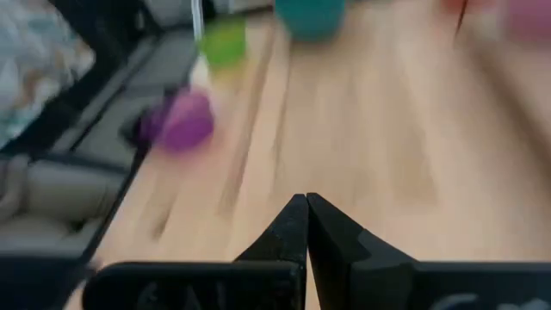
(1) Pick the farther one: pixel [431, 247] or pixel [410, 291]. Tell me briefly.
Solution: Pixel [431, 247], it's more distant.
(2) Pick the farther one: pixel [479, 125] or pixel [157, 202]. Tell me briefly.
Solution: Pixel [157, 202], it's more distant.
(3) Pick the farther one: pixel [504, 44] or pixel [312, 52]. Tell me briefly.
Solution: Pixel [312, 52], it's more distant.
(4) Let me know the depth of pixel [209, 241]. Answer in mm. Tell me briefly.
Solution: 313 mm, roughly.
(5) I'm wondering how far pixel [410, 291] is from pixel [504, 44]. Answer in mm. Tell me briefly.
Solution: Estimated: 435 mm.
